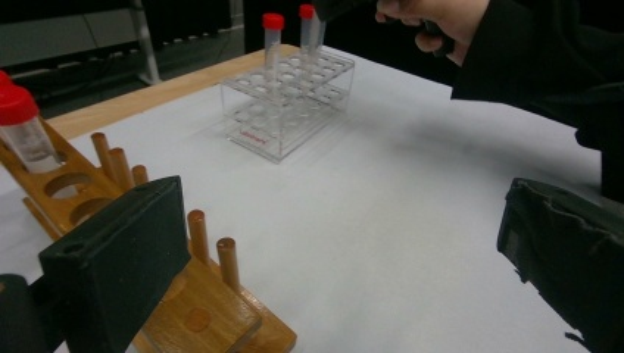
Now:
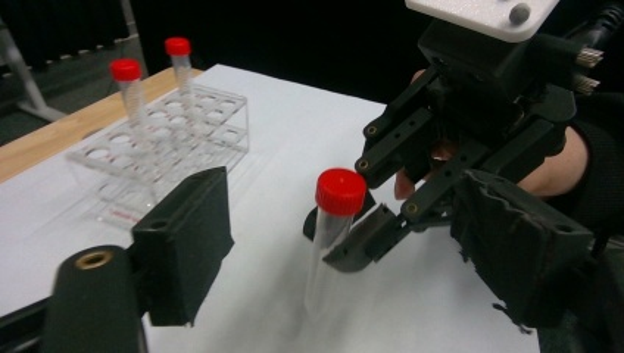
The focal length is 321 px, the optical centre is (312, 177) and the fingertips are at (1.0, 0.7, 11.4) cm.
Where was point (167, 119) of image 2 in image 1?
[291, 68]
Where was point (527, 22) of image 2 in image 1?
out of view
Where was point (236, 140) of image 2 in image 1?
[338, 98]
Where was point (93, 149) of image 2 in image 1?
[239, 79]
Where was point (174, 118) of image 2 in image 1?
[296, 68]
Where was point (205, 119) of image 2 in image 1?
[320, 72]
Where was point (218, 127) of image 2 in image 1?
[328, 82]
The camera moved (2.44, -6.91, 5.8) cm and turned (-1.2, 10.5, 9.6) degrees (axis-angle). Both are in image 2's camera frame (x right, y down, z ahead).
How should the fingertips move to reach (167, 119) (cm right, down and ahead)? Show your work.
In image 1: (291, 68)
Lens distortion: small
Without the rotation = (291, 68) rotated by (1.2, -10.5, -9.6) degrees = (211, 67)
Shift in y = 67 - 119 = -52 px
Pixels from centre = 67 - 177 = -110 px
Depth = (focal length * move down - pixels from centre * move ahead) / shift = (321 * (-6.91) - (-110) * 5.8) / (-52) = (-2218.11 - (-638)) / (-52) = -1580.11 / (-52) = 30.4 cm
Right of the camera = (x - centre x) * depth / focal length = (167 - 312) * 30.4 / 321 = -13.7 cm
Down from the camera = (y - centre y) * depth / focal length = (119 - 177) * 30.4 / 321 = -5.5 cm
From the fingertips = (right, down, depth) - fingertips = (-13.7, -5.5, 30.4) - (1.0, 0.7, 11.4) = (-14.7, -6.2, 19.0) cm
Between the fingers? no
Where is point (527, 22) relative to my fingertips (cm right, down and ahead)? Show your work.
In image 1: out of view, so can't triangulate
Depth by eye: about 10.8 cm
Right of the camera = (x - centre x) * depth / focal length = (527 - 312) * 10.8 / 321 = 7.2 cm
Down from the camera = (y - centre y) * depth / focal length = (22 - 177) * 10.8 / 321 = -5.2 cm
From the fingertips = (right, down, depth) - fingertips = (7.2, -5.2, 10.8) - (1.0, 0.7, 11.4) = (6.2, -5.9, -0.6) cm
Between the fingers? no
